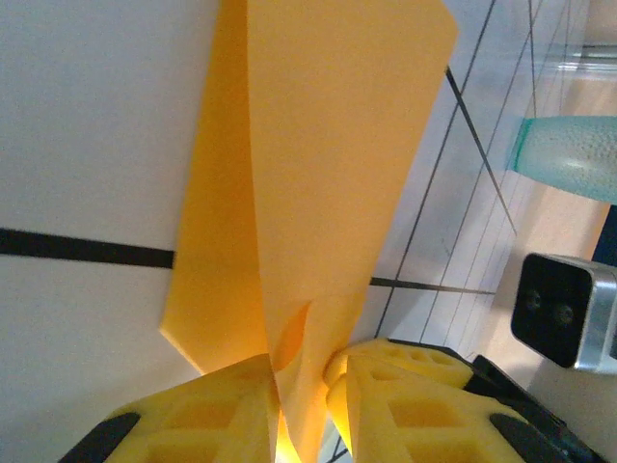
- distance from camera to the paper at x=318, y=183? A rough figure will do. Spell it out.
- eleven centimetres
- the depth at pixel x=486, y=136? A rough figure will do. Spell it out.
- twenty-six centimetres
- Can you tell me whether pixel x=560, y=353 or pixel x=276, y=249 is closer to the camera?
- pixel x=276, y=249
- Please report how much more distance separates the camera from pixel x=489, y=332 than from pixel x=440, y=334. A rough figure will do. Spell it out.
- thirty-three centimetres
